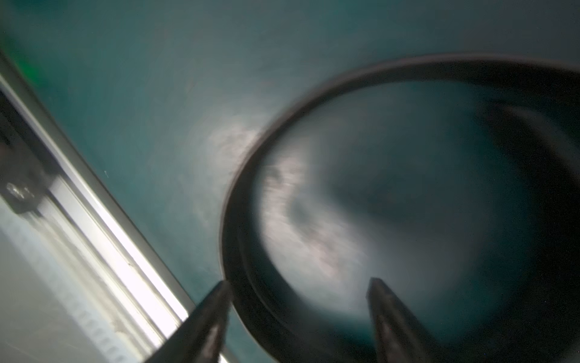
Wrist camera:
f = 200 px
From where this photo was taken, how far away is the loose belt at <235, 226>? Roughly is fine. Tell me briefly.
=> Approximately 150mm.
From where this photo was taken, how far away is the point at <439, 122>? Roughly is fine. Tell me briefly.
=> Approximately 114mm.
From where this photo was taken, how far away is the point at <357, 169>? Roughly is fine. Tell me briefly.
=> Approximately 127mm.
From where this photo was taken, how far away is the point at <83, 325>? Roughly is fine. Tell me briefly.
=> Approximately 223mm.
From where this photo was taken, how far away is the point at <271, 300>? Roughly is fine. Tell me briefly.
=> Approximately 157mm.
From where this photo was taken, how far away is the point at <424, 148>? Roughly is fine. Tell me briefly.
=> Approximately 119mm.
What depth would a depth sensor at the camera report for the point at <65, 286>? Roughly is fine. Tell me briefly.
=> Looks like 217mm.
